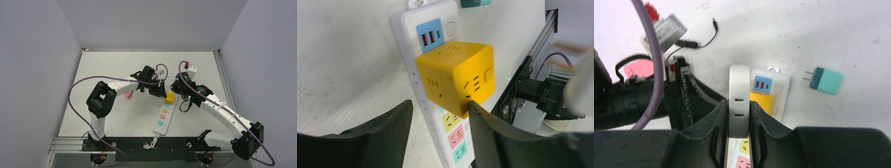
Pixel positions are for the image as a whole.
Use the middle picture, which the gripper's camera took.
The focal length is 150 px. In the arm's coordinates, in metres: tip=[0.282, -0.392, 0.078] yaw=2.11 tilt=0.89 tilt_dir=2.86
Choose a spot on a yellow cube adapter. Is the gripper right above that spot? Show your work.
Yellow cube adapter: at (454, 77)
Spot straight below the gripper: (405, 86)
Error right in the picture ~ 0.000 m
Error up in the picture ~ 0.030 m
Picture right, in the arm's axes = (cos(yaw), sin(yaw)) = (cos(2.11), sin(2.11)) = (-0.513, 0.858)
Picture up, in the arm's axes = (-sin(yaw), cos(yaw)) = (-0.858, -0.513)
Move = error right * picture right + error up * picture up = 0.000 * (-0.513, 0.858) + 0.030 * (-0.858, -0.513) = (-0.026, -0.015) m
New position = tip + move = (0.282, -0.392) + (-0.026, -0.015) = (0.256, -0.407) m
Length of the move = sqrt((-0.026)**2 + (-0.015)**2) = 0.030 m
Lined up (within 0.02 m)? 0.030 >= 0.02, so no
